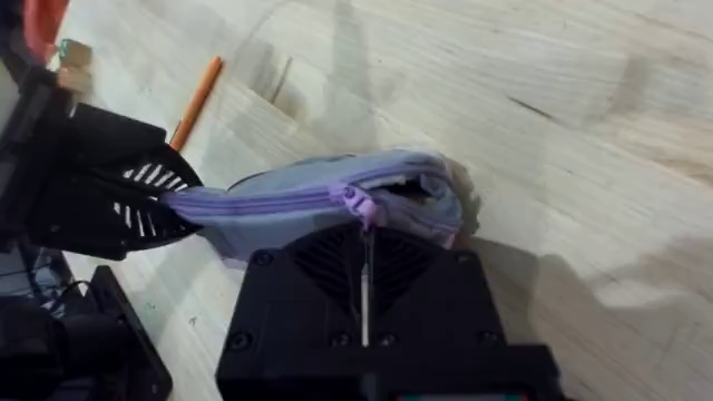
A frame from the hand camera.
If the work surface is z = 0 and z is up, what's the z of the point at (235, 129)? about 0.0 in
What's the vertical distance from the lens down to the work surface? about 9.9 in
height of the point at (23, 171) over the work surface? about 7.0 in
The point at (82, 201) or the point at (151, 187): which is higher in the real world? the point at (82, 201)
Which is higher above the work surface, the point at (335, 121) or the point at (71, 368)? the point at (71, 368)
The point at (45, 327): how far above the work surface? about 3.5 in
